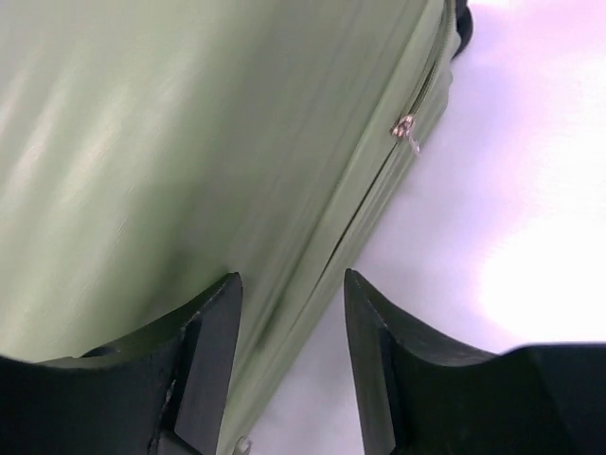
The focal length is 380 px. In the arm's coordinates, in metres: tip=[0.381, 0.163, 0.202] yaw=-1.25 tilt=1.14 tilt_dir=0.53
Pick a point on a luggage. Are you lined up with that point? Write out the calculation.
Luggage: pixel (190, 141)
Spot straight below the gripper: (380, 294)
Error right in the picture ≈ -0.005 m
Error up in the picture ≈ 0.035 m
Picture right, in the arm's axes = (cos(yaw), sin(yaw)) = (cos(-1.25), sin(-1.25)) = (0.315, -0.949)
Picture up, in the arm's axes = (-sin(yaw), cos(yaw)) = (0.949, 0.315)
Move = error right × picture right + error up × picture up = -0.005 × (0.315, -0.949) + 0.035 × (0.949, 0.315) = (0.032, 0.016) m
New position = tip + move = (0.381, 0.163) + (0.032, 0.016) = (0.413, 0.179) m
Distance to move = √(0.032² + 0.016²) = 0.036 m
Lined up (within 0.02 m)? 0.036 ≥ 0.02, so no
